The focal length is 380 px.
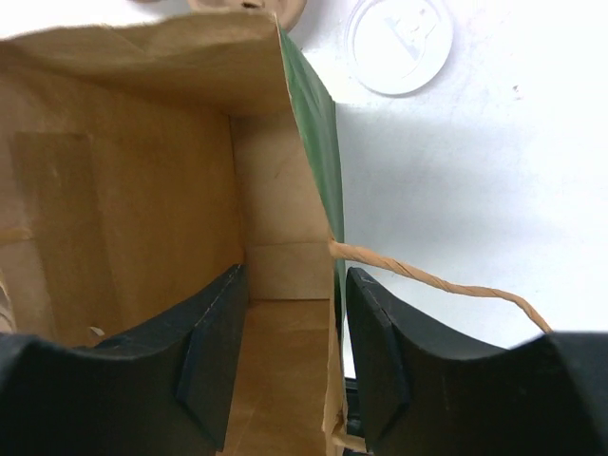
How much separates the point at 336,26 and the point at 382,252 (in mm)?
223

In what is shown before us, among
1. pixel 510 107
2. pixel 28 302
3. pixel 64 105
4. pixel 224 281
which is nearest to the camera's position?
pixel 224 281

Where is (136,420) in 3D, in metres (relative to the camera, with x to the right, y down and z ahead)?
(-0.025, 0.029, 0.056)

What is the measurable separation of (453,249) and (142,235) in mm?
290

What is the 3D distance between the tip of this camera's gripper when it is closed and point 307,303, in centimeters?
26.1

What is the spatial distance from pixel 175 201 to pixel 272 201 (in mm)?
131

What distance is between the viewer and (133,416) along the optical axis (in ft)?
0.182

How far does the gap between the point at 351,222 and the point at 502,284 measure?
0.165m

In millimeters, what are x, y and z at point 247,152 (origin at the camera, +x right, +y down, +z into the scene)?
(-56, -76, 383)

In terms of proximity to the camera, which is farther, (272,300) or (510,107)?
(272,300)

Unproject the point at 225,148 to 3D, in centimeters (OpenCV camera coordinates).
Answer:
(-7.4, -7.6, 36.2)

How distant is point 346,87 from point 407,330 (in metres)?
0.314

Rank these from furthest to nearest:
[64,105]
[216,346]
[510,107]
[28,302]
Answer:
[510,107] > [64,105] > [28,302] > [216,346]

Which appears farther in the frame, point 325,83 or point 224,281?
point 325,83

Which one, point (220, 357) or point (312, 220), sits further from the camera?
point (312, 220)

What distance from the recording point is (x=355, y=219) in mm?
385

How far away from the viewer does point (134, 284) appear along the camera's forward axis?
23.0 cm

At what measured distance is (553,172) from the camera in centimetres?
34.3

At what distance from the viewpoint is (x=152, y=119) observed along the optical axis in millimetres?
251

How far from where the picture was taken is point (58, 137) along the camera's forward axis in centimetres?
18.1

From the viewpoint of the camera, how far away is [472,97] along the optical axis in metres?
0.340

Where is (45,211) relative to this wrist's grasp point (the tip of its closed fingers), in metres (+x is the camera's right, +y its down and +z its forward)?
(-0.117, -0.026, 0.024)

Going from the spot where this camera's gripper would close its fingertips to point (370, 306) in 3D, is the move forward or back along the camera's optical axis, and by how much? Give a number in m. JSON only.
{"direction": "back", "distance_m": 0.051}

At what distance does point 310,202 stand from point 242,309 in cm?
25.1

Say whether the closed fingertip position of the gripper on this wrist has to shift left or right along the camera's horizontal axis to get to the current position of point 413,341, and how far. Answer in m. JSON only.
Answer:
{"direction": "right", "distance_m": 0.025}

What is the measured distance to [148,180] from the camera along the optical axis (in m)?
0.246

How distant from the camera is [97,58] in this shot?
0.559ft
